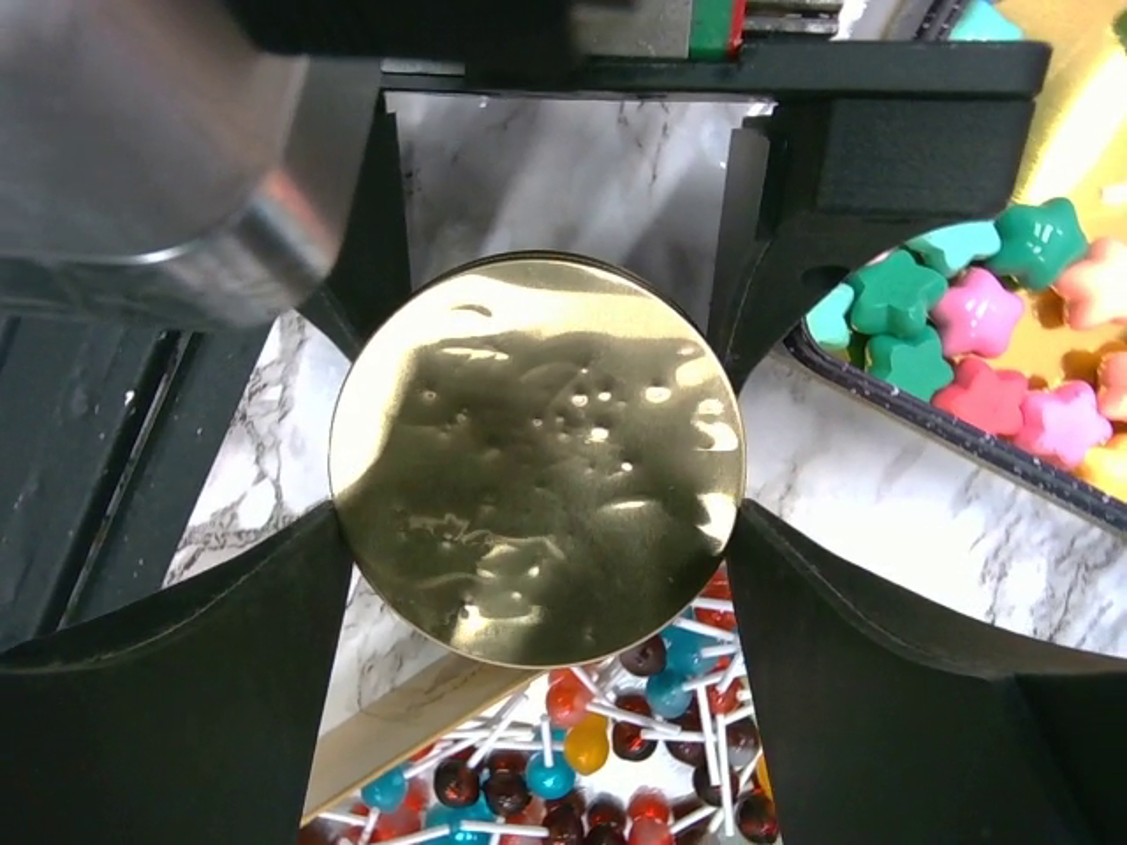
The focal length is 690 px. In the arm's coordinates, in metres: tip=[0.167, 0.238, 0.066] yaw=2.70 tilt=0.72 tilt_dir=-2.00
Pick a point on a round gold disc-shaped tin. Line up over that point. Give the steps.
Round gold disc-shaped tin: pixel (537, 448)
Where the gripper would land: (540, 517)
Offset right in the image ≈ 0.001 m
Offset up in the image ≈ 0.017 m
Image right, in the arm's axes = (cos(yaw), sin(yaw)) = (cos(2.70), sin(2.70)) = (-0.904, 0.427)
Image up, in the arm's axes = (-sin(yaw), cos(yaw)) = (-0.427, -0.904)
Move = offset right · image right + offset up · image up = 0.001 · (-0.904, 0.427) + 0.017 · (-0.427, -0.904) = (-0.008, -0.015) m
New position = tip + move = (0.167, 0.238) + (-0.008, -0.015) = (0.159, 0.223) m
Length of the move = √((-0.008)² + (-0.015)²) = 0.017 m
Lined up to begin with (within 0.02 m)? 0.017 < 0.02, so yes
